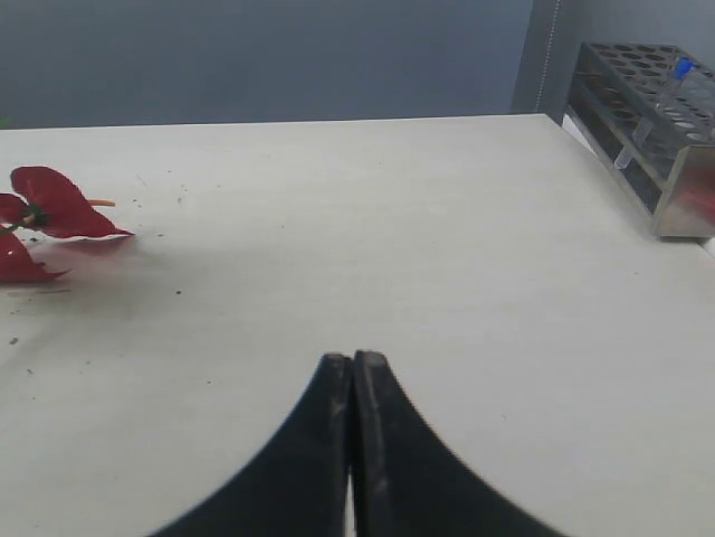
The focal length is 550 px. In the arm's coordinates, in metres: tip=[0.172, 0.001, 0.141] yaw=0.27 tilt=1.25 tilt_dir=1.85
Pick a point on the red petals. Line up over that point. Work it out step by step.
Red petals: pixel (50, 201)
Where the gripper would land: below the picture
Error right in the picture ≈ -0.217 m
Error up in the picture ≈ 0.257 m
Picture right, in the arm's axes = (cos(yaw), sin(yaw)) = (cos(0.27), sin(0.27)) = (0.964, 0.267)
Picture up, in the arm's axes = (-sin(yaw), cos(yaw)) = (-0.267, 0.964)
Move = error right × picture right + error up × picture up = -0.217 × (0.964, 0.267) + 0.257 × (-0.267, 0.964) = (-0.278, 0.190) m
New position = tip + move = (0.172, 0.001) + (-0.278, 0.190) = (-0.106, 0.191) m
Distance to move = √((-0.278)² + 0.190²) = 0.337 m
Lined up before moving (within 0.02 m)? 0.337 ≥ 0.02, so no
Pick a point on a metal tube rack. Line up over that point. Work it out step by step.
Metal tube rack: pixel (654, 124)
Where the gripper would land: below the picture
Error right in the picture ≈ 0.251 m
Error up in the picture ≈ 0.349 m
Picture right, in the arm's axes = (cos(yaw), sin(yaw)) = (cos(0.27), sin(0.27)) = (0.964, 0.267)
Picture up, in the arm's axes = (-sin(yaw), cos(yaw)) = (-0.267, 0.964)
Move = error right × picture right + error up × picture up = 0.251 × (0.964, 0.267) + 0.349 × (-0.267, 0.964) = (0.149, 0.403) m
New position = tip + move = (0.172, 0.001) + (0.149, 0.403) = (0.321, 0.404) m
Distance to move = √(0.149² + 0.403²) = 0.430 m
Lined up before moving (within 0.02 m)? 0.430 ≥ 0.02, so no
